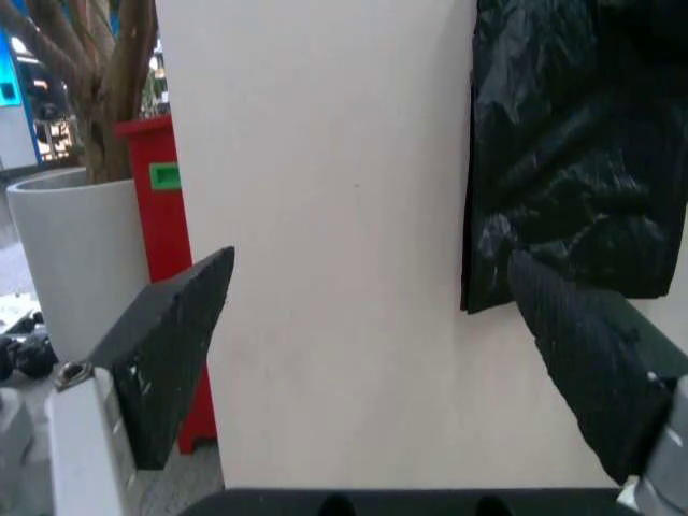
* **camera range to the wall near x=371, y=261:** 55.3 cm
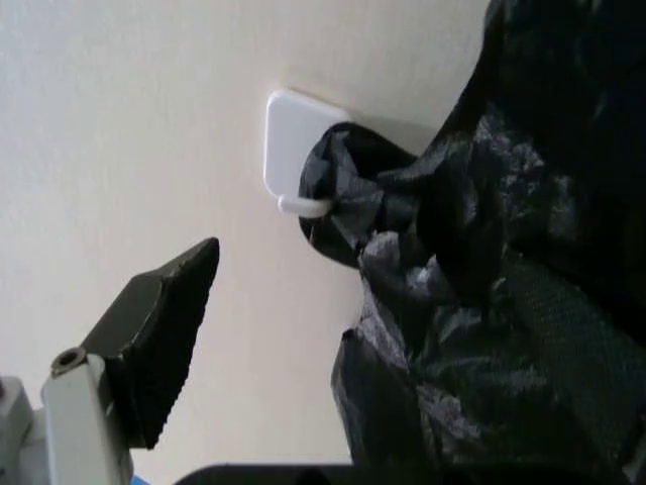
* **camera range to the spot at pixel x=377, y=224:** 13.7 cm
